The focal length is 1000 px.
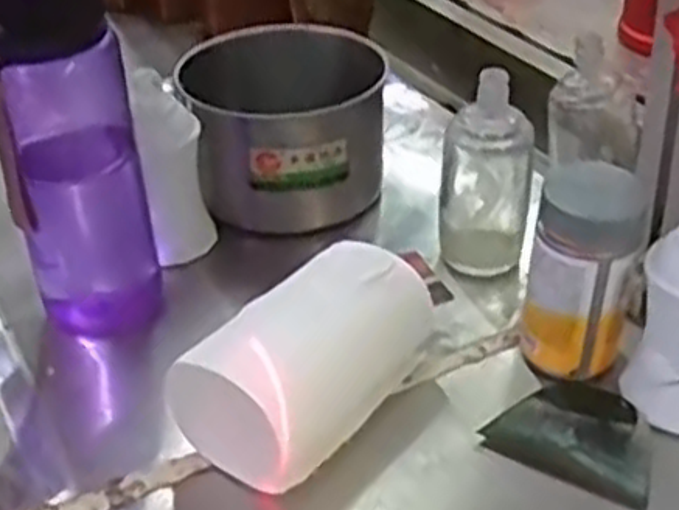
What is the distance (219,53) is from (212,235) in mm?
124

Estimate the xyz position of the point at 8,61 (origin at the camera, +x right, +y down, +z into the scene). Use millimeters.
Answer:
(-162, -95, 488)

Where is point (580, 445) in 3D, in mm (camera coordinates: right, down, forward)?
(118, 94, 496)

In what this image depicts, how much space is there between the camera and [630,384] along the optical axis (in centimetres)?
52.1

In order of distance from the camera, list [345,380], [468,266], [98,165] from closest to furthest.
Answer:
1. [345,380]
2. [98,165]
3. [468,266]

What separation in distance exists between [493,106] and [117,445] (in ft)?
0.993

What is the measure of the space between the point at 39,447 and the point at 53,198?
146 mm

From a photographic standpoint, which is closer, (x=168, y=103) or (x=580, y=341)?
(x=580, y=341)

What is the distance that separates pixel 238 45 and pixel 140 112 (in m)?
0.143

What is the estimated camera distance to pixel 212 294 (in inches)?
25.02

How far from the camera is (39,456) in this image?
22.84 inches

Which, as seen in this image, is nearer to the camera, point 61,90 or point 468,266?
point 61,90

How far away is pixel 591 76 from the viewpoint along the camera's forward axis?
618 millimetres

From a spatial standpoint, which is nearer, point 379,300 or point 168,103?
point 379,300

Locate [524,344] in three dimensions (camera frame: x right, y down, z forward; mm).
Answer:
(102, 49, 554)

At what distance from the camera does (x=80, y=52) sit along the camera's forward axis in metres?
0.507

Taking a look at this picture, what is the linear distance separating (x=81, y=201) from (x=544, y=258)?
9.99 inches

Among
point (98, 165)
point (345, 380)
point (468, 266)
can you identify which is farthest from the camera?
point (468, 266)

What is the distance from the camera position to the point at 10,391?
600 mm

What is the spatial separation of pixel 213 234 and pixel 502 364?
0.741 ft

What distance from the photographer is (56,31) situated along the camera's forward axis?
19.59 inches

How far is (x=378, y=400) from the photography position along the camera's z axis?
1.689 ft

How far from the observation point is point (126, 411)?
0.604m
